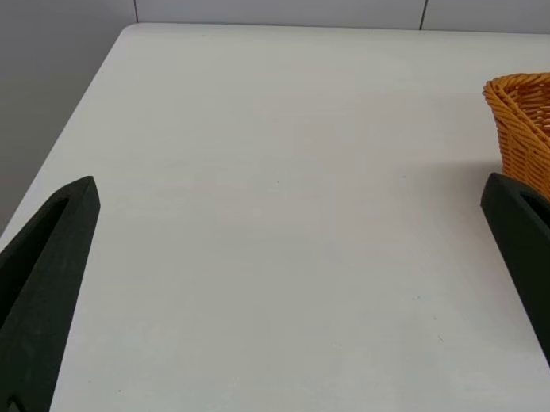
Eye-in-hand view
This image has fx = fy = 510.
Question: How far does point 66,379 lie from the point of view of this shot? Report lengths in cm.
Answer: Roughly 30.2 centimeters from the viewpoint.

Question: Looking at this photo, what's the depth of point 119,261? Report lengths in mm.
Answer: I'd estimate 377 millimeters.

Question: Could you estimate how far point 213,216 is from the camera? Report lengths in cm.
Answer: Its depth is about 42.1 centimeters.

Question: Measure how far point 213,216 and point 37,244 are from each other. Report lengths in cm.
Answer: Best guess: 32.7 centimeters.

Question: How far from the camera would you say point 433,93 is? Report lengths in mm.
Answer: I'd say 604 millimeters.

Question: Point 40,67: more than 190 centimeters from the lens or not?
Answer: No.

